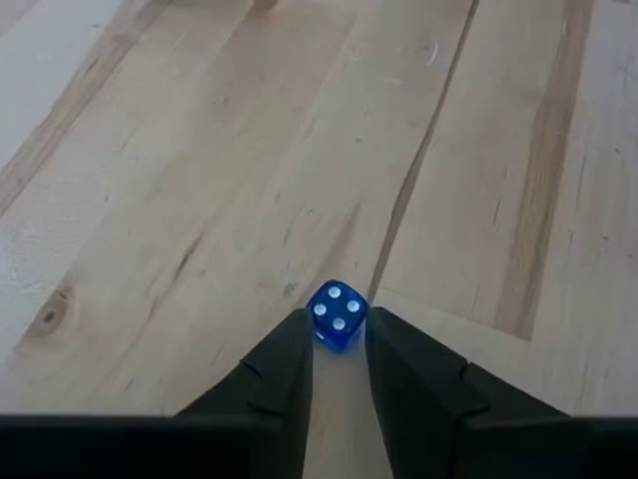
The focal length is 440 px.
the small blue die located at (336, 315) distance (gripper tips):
0.4 centimetres
